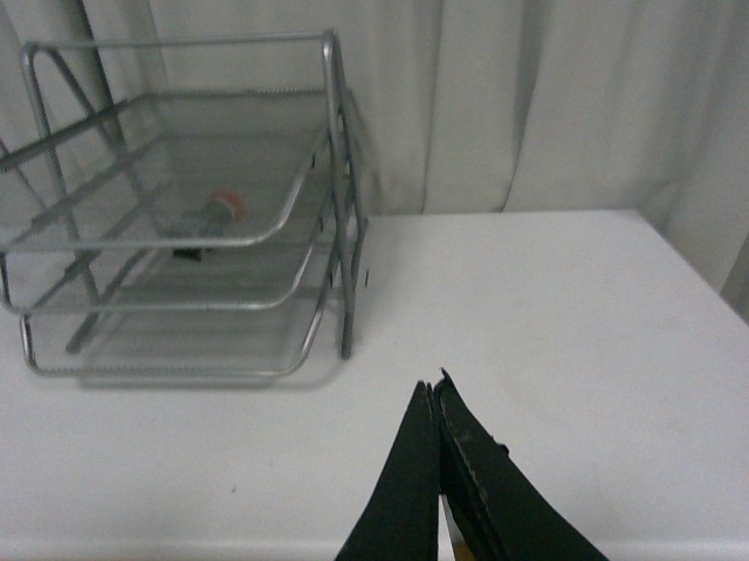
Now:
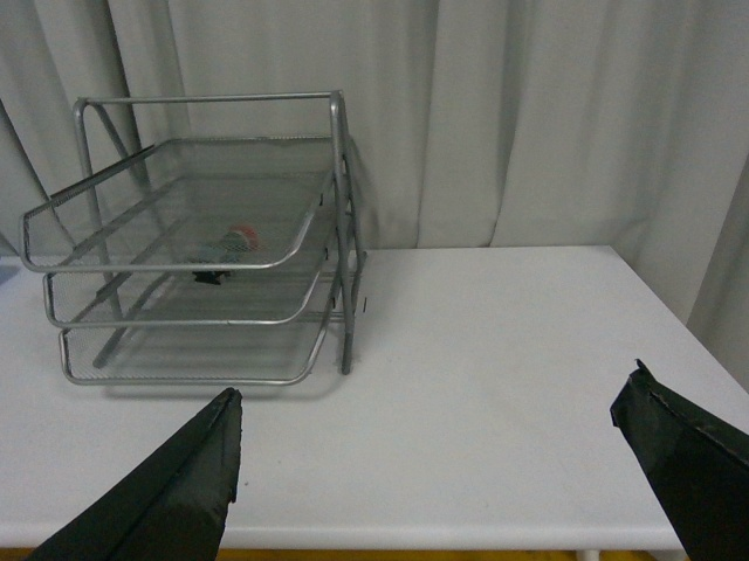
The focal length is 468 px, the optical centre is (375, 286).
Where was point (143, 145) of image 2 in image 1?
[114, 100]
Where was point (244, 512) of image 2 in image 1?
[231, 524]
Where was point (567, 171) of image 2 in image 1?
[592, 126]
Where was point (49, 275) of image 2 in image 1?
[0, 253]
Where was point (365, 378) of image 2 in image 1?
[368, 364]
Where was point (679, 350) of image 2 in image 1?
[719, 329]
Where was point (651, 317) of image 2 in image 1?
[685, 291]
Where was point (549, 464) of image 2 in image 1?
[578, 466]
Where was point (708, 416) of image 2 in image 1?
on the gripper
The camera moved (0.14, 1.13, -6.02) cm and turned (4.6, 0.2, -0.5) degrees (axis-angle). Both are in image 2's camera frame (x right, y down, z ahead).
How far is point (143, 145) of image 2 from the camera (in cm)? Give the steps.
Match in image 1: (114, 100)
Lens distortion: small
With the camera's turn undone = (114, 100) rotated by (-4.6, -0.2, 0.5) degrees = (121, 140)
Shift in x = 121 - 143 = -22 px
Pixels from centre = 121 - 375 = -254 px
Depth = (focal length * move right - pixels from centre * move ahead) / shift = (468 * 0.14 - (-254) * (-6.02)) / (-22) = (65.52 - 1529.08) / (-22) = -1463.56 / (-22) = 66.5 cm
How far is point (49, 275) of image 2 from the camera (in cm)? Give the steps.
Match in image 1: (0, 253)
Lens distortion: small
With the camera's turn undone = (0, 253) rotated by (-4.6, -0.2, 0.5) degrees = (-2, 287)
Shift in x = -2 - 49 = -51 px
Pixels from centre = -2 - 375 = -377 px
Depth = (focal length * move right - pixels from centre * move ahead) / shift = (468 * 0.14 - (-377) * (-6.02)) / (-51) = (65.52 - 2269.54) / (-51) = -2204.02 / (-51) = 43.2 cm
